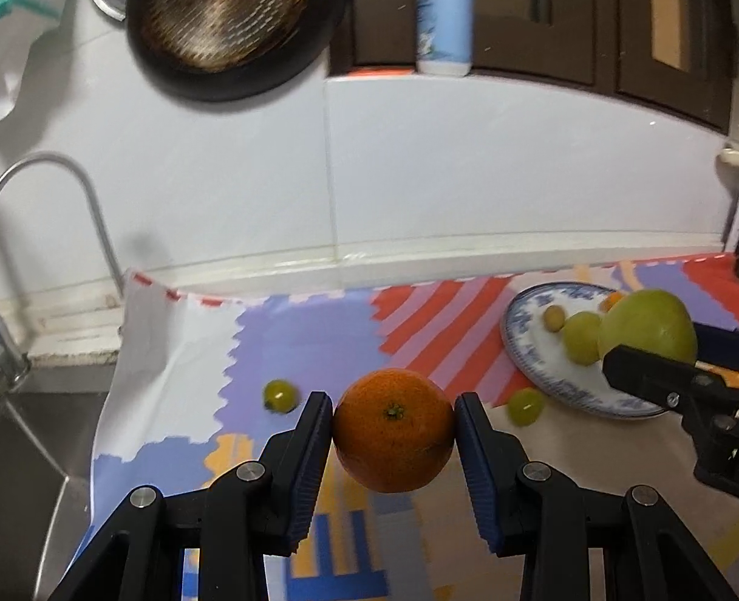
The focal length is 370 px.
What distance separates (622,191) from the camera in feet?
1.361

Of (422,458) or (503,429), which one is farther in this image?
(503,429)

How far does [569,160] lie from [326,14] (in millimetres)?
323

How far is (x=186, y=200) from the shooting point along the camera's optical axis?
1.209 feet

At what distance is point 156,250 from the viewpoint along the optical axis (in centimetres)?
39.4

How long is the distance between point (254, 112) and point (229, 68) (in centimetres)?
6.2

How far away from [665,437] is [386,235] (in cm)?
35.7

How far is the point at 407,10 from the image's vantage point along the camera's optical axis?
338mm

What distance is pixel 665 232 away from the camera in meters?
0.458

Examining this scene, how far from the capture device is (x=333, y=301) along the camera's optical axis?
422 millimetres

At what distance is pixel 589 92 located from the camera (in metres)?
0.398

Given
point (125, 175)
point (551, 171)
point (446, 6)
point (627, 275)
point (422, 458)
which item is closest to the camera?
point (422, 458)

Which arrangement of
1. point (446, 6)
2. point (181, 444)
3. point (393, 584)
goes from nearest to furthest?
point (393, 584)
point (181, 444)
point (446, 6)

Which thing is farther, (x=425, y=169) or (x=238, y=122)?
(x=425, y=169)

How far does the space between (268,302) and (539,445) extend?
32.0cm

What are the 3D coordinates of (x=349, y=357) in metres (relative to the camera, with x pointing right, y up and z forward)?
(-0.019, -0.054, 0.349)

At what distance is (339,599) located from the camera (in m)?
0.164

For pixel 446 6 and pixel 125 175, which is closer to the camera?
pixel 446 6

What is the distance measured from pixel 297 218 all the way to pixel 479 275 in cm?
22.6

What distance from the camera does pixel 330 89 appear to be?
1.072ft

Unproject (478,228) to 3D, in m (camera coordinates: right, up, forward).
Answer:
(0.130, 0.086, 0.429)

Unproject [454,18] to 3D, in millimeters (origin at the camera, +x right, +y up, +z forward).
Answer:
(82, 293, 299)

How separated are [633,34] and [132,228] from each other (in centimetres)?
73.5
